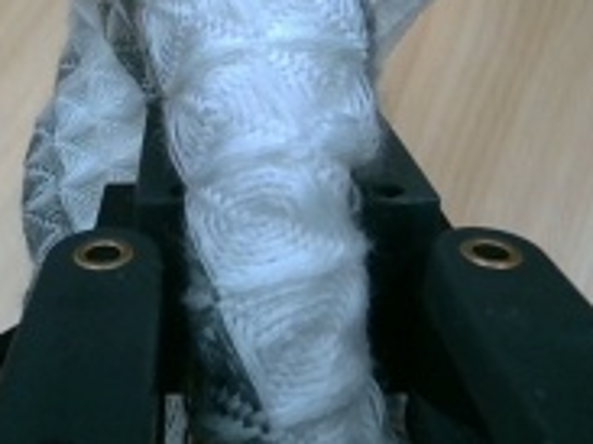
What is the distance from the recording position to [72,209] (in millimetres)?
125

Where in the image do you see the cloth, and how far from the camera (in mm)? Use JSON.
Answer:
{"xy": [254, 102], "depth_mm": 79}

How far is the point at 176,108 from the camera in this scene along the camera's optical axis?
0.081 metres

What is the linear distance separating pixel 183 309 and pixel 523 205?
0.437ft

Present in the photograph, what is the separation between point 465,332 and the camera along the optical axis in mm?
70

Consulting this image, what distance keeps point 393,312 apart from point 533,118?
13.5 cm

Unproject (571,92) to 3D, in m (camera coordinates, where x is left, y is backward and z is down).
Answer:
(-0.078, -0.210, -0.038)

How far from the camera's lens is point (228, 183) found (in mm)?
78

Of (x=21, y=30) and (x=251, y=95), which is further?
(x=21, y=30)

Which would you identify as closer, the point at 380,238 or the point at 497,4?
the point at 380,238

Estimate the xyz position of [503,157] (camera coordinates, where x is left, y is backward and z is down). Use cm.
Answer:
(-5.6, -20.0, -1.8)

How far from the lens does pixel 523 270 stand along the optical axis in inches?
3.02

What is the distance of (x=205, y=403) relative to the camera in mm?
81

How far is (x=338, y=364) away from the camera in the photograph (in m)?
0.077

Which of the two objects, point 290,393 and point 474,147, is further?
point 474,147

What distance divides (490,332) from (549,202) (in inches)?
5.36

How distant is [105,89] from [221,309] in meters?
0.063

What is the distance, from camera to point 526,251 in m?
0.080
